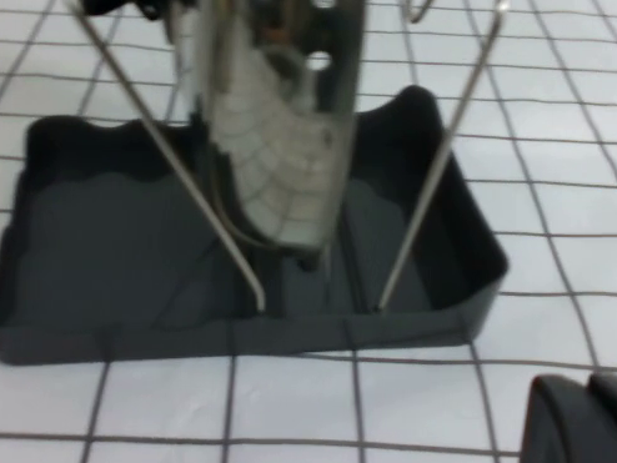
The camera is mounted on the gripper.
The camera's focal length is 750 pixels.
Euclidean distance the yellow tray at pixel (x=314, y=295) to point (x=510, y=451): not in this picture
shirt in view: 0
dark grey tray visible: 1
